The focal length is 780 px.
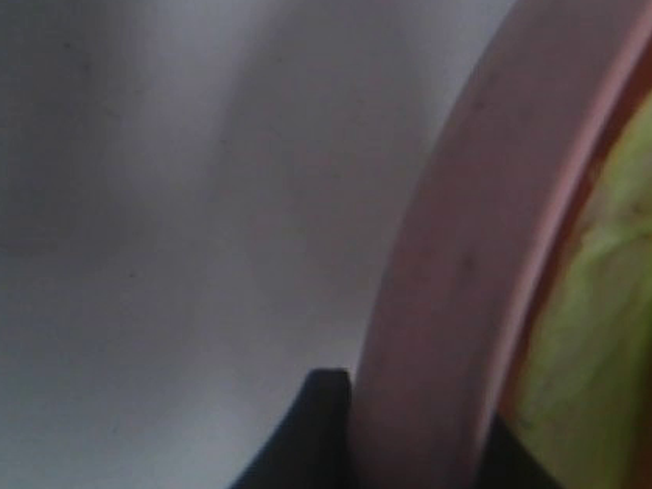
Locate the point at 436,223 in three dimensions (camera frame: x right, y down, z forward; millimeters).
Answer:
(12, -2, 83)

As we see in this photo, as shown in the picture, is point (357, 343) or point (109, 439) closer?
point (109, 439)

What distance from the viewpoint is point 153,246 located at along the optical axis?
183 mm

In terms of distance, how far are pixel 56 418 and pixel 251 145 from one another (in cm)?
7.7

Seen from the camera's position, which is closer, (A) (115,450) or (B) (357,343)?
(A) (115,450)

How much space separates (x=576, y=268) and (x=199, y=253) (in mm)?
104

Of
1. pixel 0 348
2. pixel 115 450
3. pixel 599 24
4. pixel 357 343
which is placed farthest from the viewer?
pixel 357 343

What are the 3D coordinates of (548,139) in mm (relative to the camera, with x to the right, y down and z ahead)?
(22, -10, 75)

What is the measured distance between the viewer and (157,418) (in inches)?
7.60

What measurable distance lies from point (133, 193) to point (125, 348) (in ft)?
0.12

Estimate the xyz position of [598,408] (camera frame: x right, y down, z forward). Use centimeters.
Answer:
(4.2, 2.5, 11.8)

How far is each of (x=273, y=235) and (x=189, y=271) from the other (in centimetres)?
2.6

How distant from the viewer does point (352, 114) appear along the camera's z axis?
0.707 feet

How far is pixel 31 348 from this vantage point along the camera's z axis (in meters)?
0.17

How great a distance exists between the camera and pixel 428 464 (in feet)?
0.26

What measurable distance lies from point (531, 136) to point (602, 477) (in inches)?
2.75

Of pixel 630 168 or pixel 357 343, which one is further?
pixel 357 343

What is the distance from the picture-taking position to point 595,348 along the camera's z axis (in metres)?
0.12

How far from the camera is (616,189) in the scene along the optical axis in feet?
0.36

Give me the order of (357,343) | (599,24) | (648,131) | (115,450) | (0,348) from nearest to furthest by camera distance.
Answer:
1. (599,24)
2. (648,131)
3. (0,348)
4. (115,450)
5. (357,343)

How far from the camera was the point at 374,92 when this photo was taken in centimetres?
22.0

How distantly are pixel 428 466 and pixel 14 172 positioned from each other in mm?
115

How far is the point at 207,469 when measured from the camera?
0.675ft
